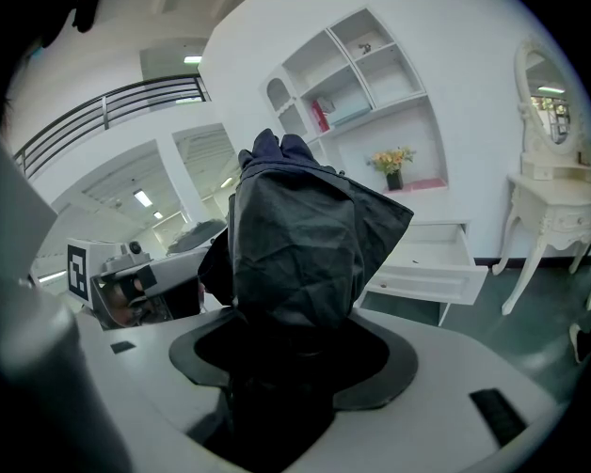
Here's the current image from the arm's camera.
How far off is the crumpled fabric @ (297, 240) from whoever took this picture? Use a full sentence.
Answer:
The crumpled fabric @ (297, 240) lies at roughly 3.0 inches from the camera.
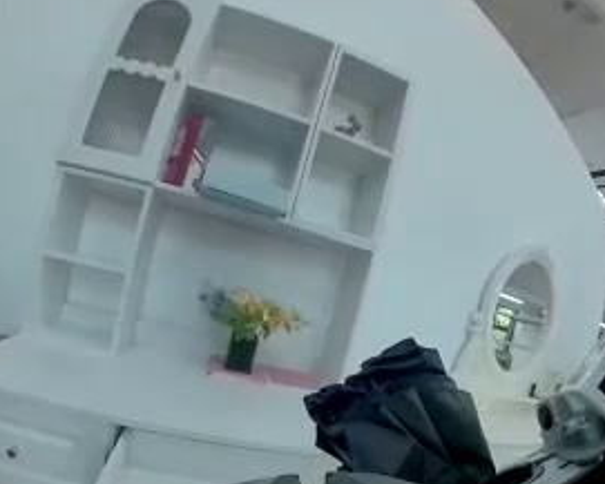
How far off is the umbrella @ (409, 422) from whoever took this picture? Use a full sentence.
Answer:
The umbrella @ (409, 422) lies at roughly 6.5 inches from the camera.
